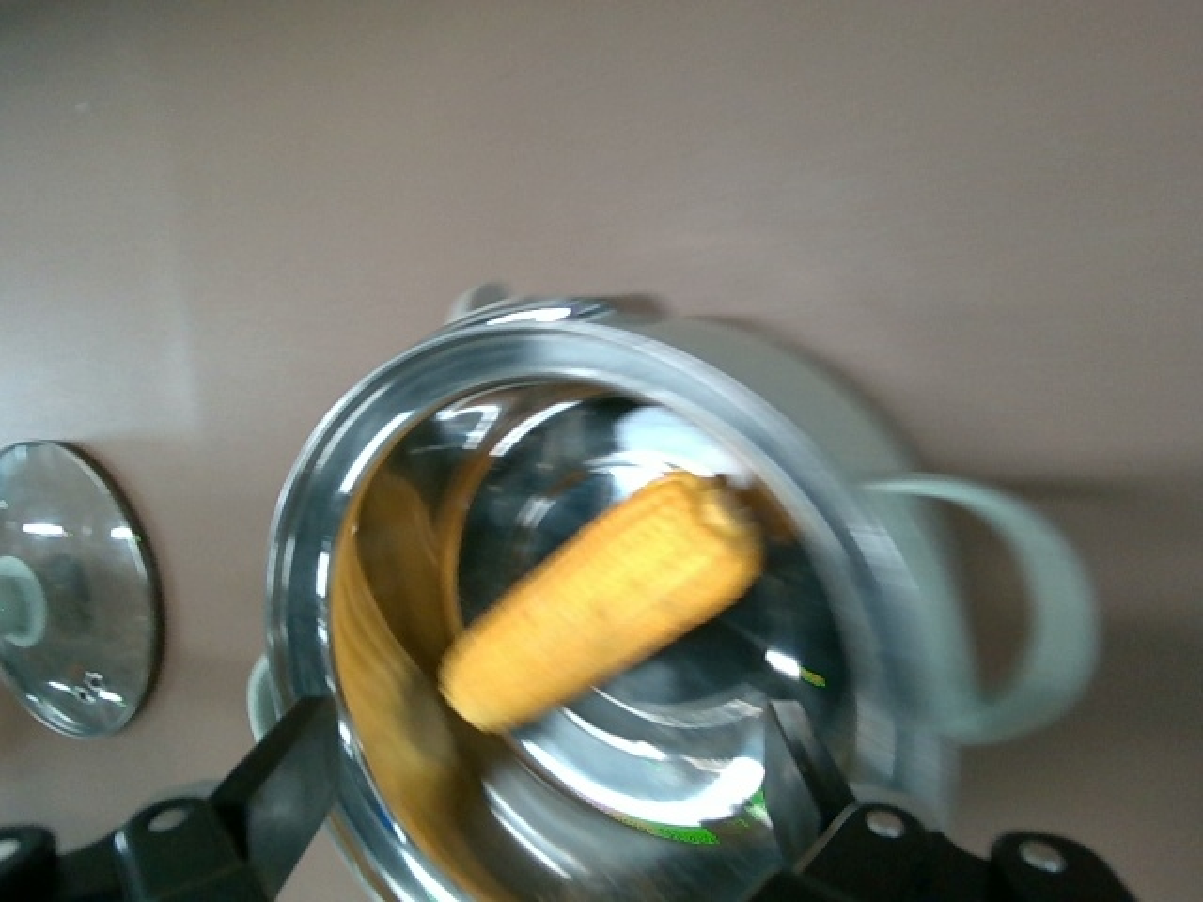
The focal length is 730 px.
camera frame is x right, y up, z backward. where is the corn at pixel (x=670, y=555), in centimetres? Answer: [2.0, -3.3, -23.4]
What is the 3D position of the lid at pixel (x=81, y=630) relative to the camera, given as x, y, z in centimetres with axes x right, y up, z backward? Answer: [-39.8, -13.4, -54.7]
